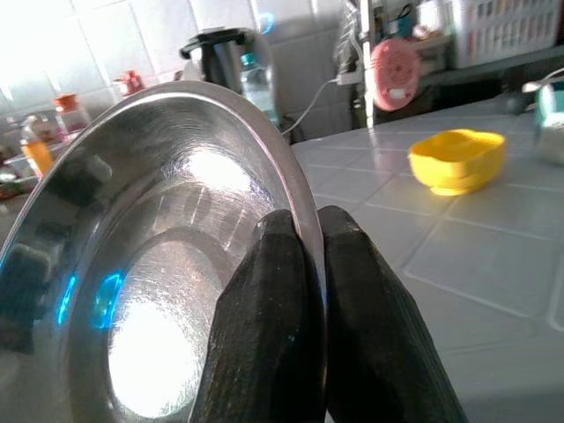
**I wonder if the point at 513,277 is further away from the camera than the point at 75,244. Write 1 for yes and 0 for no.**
1

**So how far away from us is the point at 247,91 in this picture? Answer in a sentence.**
The z-distance from the camera to the point at 247,91 is 86.5 centimetres.

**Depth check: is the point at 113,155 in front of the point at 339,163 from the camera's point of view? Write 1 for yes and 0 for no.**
1

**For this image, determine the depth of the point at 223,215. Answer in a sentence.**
The distance between the lens and the point at 223,215 is 14.4 centimetres.

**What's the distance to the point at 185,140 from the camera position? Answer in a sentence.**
The z-distance from the camera to the point at 185,140 is 14.7 centimetres.

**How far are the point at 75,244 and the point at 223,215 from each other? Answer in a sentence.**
Between the point at 75,244 and the point at 223,215, the distance is 7.9 centimetres.

